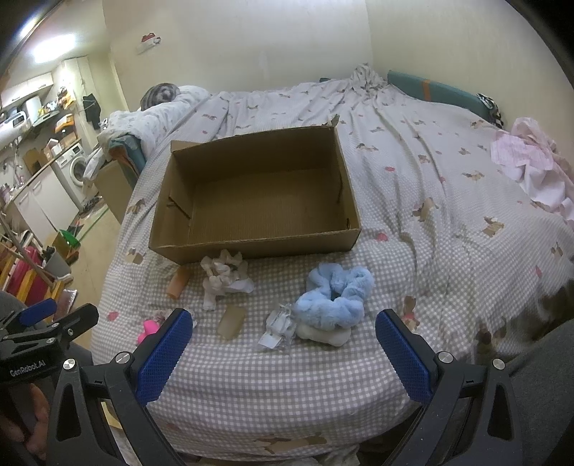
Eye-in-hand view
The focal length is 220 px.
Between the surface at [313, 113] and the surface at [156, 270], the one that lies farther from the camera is the surface at [313, 113].
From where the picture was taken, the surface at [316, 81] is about 54.7 inches away.
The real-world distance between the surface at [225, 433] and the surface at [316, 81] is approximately 78.5 inches.
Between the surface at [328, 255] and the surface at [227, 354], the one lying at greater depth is the surface at [328, 255].
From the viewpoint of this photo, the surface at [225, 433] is 6.8 inches away.
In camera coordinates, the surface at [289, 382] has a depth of 8.0 inches.
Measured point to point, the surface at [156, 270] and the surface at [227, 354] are 7.7 inches apart.
